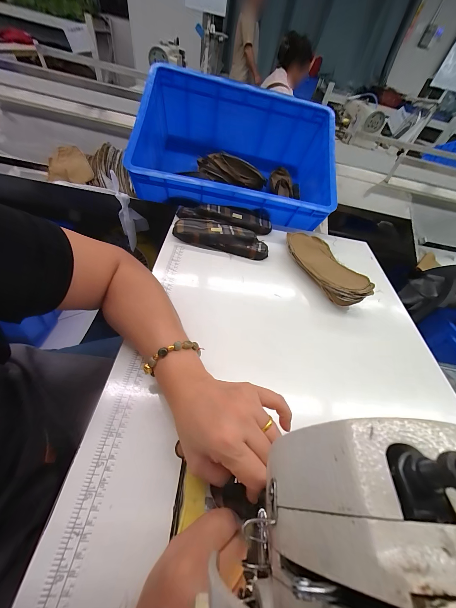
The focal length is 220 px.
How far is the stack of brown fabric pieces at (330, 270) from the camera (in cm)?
48.4
